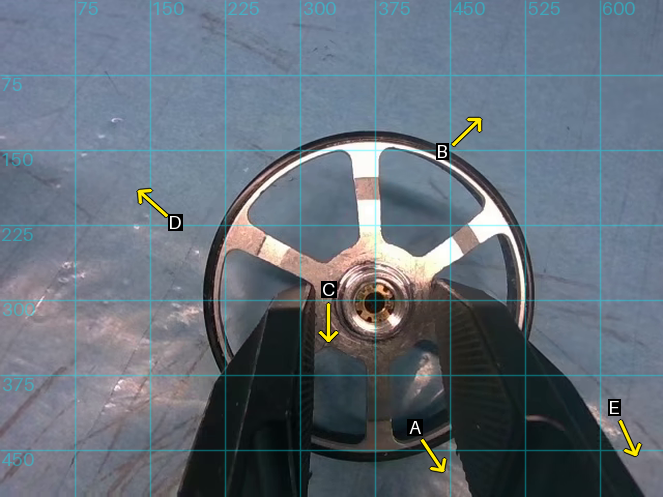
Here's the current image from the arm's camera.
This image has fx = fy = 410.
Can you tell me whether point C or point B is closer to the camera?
point C
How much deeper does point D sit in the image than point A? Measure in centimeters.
3.2 centimeters
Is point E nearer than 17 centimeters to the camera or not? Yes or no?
yes
